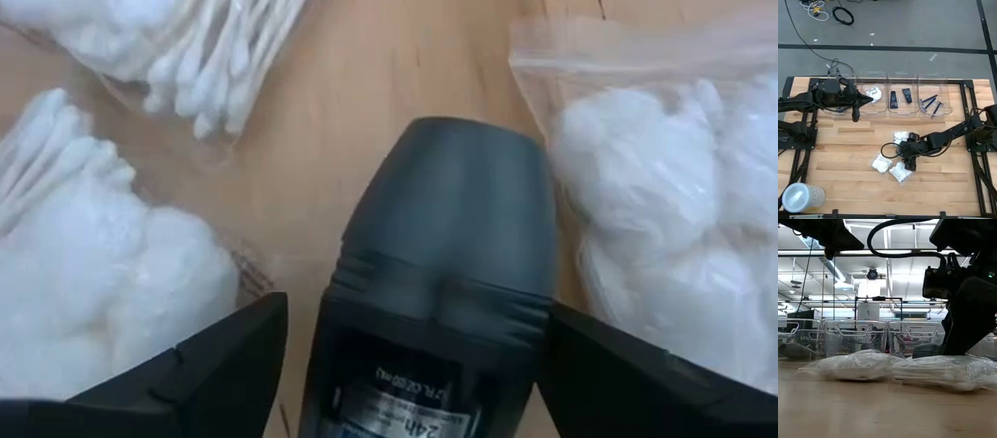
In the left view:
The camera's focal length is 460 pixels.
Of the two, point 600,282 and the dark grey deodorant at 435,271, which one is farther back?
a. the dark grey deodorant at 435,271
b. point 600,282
b. point 600,282
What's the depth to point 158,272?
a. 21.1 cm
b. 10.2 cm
b. 10.2 cm
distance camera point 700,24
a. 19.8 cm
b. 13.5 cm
b. 13.5 cm
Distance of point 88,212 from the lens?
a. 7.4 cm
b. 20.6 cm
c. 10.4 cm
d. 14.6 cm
c. 10.4 cm
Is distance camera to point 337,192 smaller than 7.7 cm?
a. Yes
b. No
b. No
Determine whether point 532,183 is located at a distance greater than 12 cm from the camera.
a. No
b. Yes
a. No
